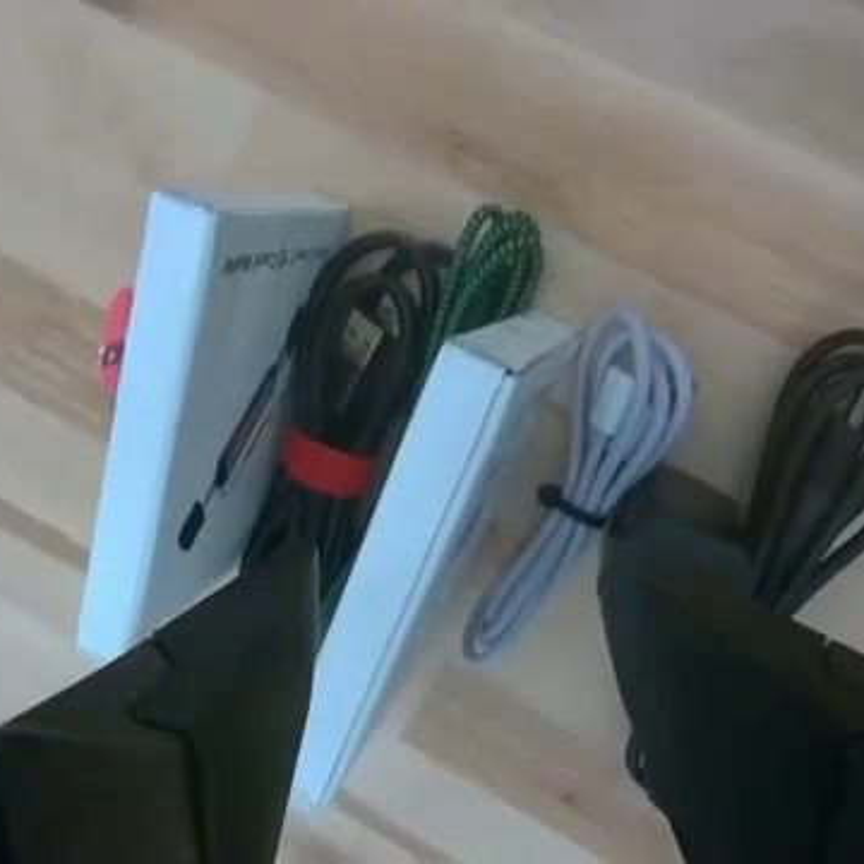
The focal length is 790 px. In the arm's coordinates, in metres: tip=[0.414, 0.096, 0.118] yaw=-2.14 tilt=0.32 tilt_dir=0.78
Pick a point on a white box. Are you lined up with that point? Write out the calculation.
White box: pixel (500, 363)
Where the gripper would land: (564, 380)
Gap right in the image ≈ -0.005 m
Gap up in the image ≈ 0.019 m
Image right, in the arm's axes = (cos(yaw), sin(yaw)) = (cos(-2.14), sin(-2.14)) = (-0.539, -0.842)
Image up, in the arm's axes = (-sin(yaw), cos(yaw)) = (0.842, -0.539)
Move = gap right × image right + gap up × image up = -0.005 × (-0.539, -0.842) + 0.019 × (0.842, -0.539) = (0.019, -0.006) m
Goal = tip + move = (0.414, 0.096) + (0.019, -0.006) = (0.433, 0.090) m
Length of the move = √(0.019² + (-0.006)²) = 0.01992 m
Lined up (within 0.02 m)? 0.01992 < 0.02, so yes
